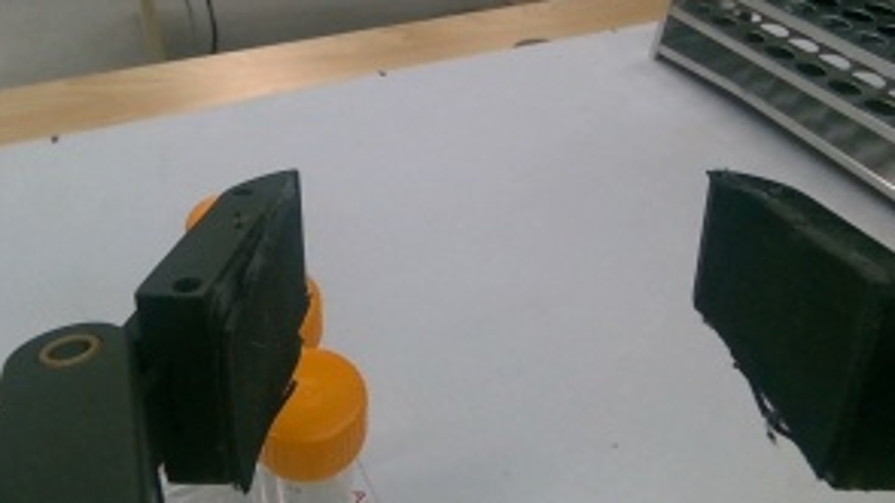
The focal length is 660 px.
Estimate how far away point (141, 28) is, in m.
1.91
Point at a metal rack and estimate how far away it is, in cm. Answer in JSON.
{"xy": [783, 16], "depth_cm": 39.1}
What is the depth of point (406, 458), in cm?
23.6
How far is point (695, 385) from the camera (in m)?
0.27
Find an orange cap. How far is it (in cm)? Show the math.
Pixel: (321, 425)
Opposite edges: (298, 480), (348, 359)
Apparent size = √((348 - 298)² + (480 - 359)²) = 131 px
True size ≈ 2.2 cm
Distance = focal length × true size / apparent size = 660 × 2.2 / 131 = 11.1 cm
